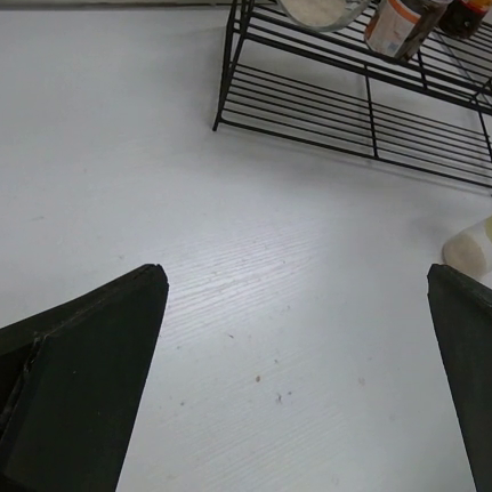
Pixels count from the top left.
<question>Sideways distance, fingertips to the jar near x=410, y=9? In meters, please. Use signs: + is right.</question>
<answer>0.101</answer>
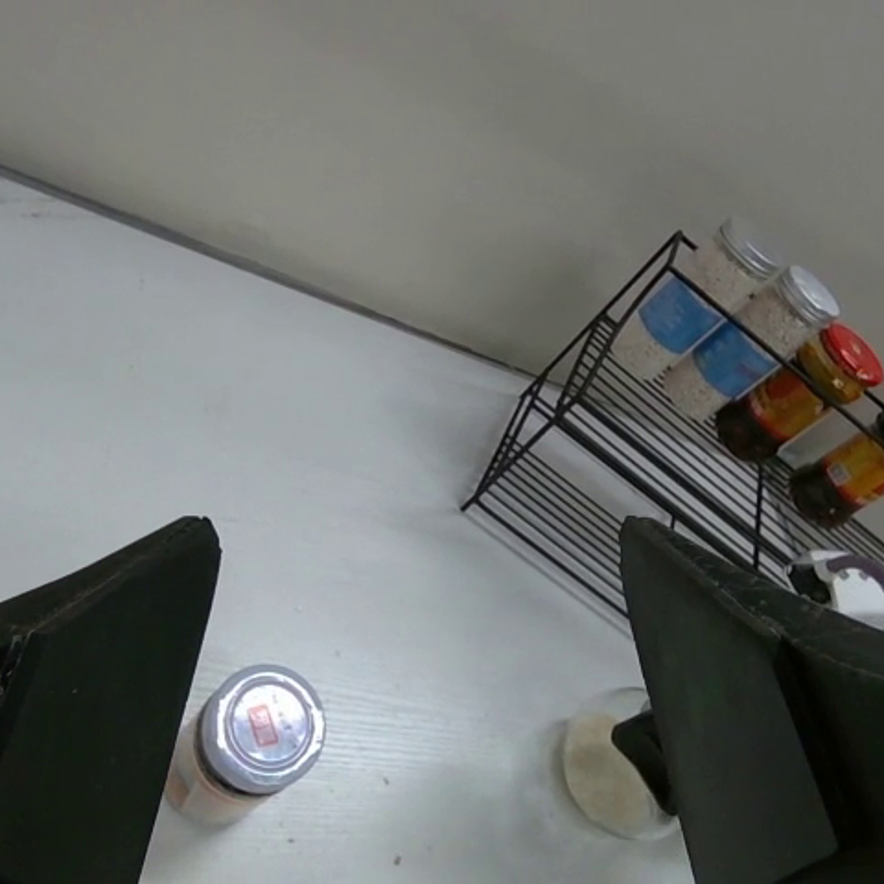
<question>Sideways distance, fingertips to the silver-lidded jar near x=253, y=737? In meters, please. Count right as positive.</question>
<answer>-0.087</answer>
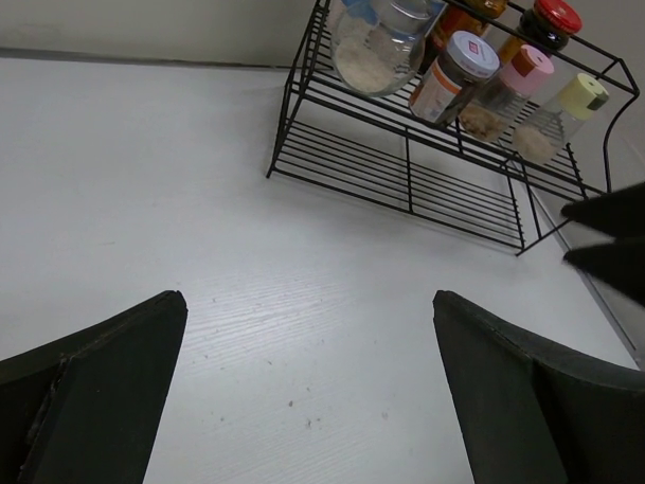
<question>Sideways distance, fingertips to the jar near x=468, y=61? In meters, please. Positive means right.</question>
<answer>0.155</answer>
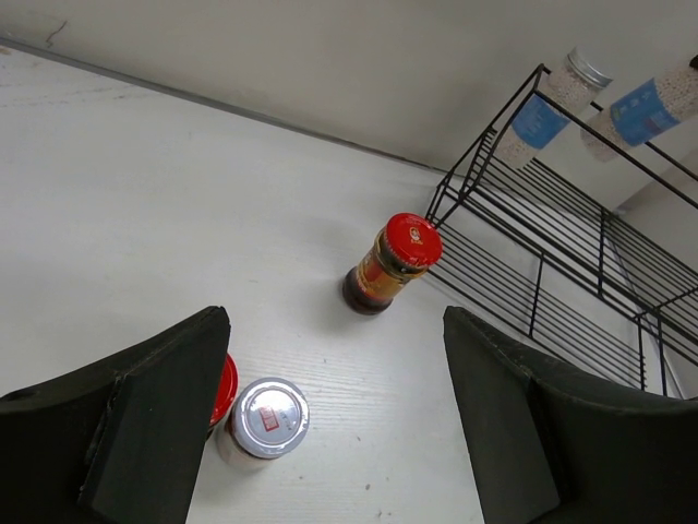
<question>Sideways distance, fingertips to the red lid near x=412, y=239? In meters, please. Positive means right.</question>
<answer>0.069</answer>
